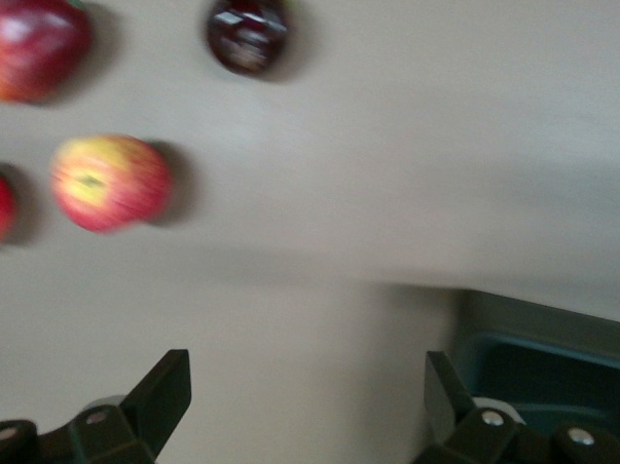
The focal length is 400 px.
[request] If this photo were rotated 90 degrees counterclockwise, would the small dark purple fruit located at (248,25) end up above or below the apple located at (110,181)?
[reply] above
[request] Suppose this picture is shown in a mirrored, selfie-style preview. Does the apple located at (110,181) appear on the right or left side of the small dark purple fruit located at (248,25)?
[reply] right
